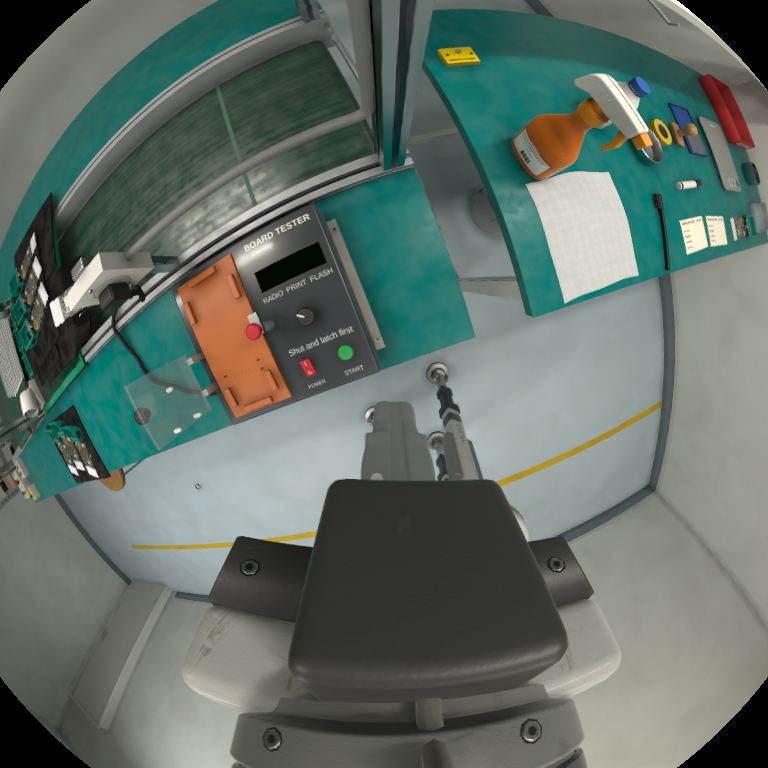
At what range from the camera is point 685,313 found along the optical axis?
908mm

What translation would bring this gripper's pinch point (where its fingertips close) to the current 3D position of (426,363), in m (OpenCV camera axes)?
(0.172, -0.103, 1.039)

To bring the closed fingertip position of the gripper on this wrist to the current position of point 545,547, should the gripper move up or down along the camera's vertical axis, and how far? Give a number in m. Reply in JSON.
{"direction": "down", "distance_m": 0.021}

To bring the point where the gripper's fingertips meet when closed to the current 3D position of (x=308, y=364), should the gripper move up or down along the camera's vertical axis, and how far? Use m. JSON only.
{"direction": "up", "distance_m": 0.043}

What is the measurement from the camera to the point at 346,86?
315 millimetres

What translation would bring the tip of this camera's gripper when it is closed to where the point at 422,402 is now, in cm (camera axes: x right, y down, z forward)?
(16.3, 6.3, 109.8)

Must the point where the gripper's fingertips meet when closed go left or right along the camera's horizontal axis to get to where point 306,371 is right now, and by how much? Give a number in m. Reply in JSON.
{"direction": "left", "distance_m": 0.108}

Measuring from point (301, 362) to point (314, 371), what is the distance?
0.070 feet

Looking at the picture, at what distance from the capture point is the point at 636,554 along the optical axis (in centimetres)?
113.6

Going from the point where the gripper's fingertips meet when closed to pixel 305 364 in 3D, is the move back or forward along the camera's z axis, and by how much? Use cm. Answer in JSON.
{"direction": "forward", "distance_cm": 20.4}

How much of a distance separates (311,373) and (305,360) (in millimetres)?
20

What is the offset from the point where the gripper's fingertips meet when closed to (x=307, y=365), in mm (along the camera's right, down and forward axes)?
(-106, -42, 205)

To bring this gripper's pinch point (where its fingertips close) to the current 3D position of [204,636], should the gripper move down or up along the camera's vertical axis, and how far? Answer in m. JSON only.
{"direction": "down", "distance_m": 0.027}

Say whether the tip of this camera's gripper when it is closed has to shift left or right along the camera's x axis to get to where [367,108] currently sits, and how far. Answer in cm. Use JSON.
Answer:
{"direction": "left", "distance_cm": 1.9}

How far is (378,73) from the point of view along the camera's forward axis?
123mm

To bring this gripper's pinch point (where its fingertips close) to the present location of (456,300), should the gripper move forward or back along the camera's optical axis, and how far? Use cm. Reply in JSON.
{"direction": "forward", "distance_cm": 23.0}

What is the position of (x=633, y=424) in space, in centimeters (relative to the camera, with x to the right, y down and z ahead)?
(153.8, 25.0, 132.0)

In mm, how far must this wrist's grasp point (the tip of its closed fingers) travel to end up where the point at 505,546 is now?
135

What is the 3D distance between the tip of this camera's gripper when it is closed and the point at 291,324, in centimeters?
24.9

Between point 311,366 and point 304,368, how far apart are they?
10mm
